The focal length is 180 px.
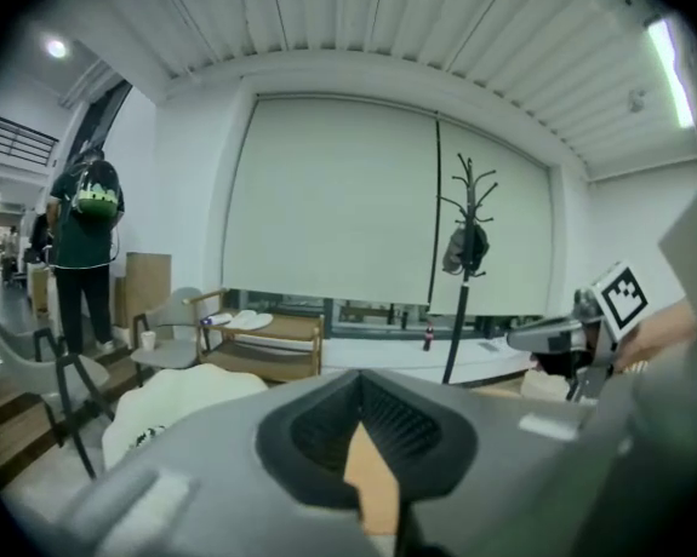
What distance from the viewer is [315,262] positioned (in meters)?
1.421

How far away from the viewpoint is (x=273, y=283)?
1.418m

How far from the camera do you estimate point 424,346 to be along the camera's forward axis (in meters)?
1.386

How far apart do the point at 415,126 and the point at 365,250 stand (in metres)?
1.303

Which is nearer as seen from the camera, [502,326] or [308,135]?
[308,135]

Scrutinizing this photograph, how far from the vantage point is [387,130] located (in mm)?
1362

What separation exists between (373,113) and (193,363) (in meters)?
2.355

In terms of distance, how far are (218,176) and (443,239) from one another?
74.88 inches

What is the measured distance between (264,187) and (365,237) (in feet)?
3.084

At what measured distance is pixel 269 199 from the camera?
53.84 inches

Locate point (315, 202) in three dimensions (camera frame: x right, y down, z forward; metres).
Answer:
(-0.262, -0.604, 1.387)

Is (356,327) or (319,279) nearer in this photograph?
(319,279)

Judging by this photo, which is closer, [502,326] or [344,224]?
[344,224]

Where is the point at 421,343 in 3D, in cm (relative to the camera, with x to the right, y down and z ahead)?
(66.4, 59.7, 155.7)

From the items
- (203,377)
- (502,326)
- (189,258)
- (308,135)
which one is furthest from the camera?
(502,326)

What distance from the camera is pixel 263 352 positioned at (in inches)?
42.80

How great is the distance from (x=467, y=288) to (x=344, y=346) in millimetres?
1002

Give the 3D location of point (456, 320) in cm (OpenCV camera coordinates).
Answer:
(63.9, 25.0, 97.9)

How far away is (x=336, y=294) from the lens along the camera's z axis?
1447mm

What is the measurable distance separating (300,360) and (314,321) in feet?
0.853

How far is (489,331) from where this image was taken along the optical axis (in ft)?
5.235

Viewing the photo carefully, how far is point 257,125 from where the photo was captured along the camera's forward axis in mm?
1306

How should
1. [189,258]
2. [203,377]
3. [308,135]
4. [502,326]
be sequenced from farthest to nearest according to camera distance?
[502,326], [308,135], [189,258], [203,377]
